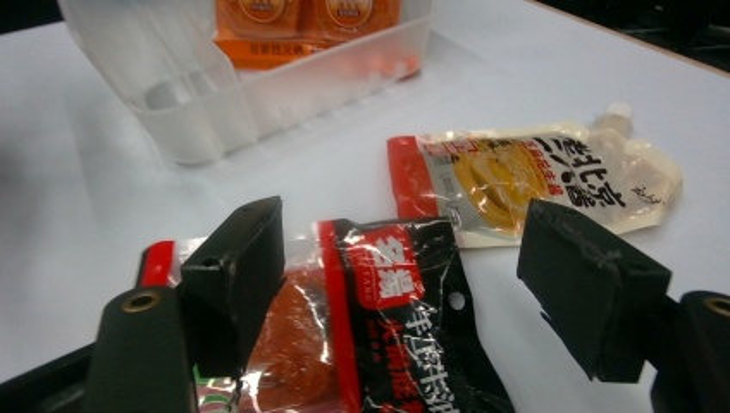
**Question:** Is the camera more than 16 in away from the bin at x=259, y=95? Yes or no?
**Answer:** no

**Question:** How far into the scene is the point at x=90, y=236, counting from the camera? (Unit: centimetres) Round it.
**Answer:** 22 cm

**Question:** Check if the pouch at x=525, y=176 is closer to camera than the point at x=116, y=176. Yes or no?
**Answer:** yes

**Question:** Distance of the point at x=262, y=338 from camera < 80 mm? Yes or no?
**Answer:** no

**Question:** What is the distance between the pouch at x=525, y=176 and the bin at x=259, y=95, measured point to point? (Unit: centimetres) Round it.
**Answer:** 17 cm

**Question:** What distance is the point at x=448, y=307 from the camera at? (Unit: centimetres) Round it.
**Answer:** 17 cm

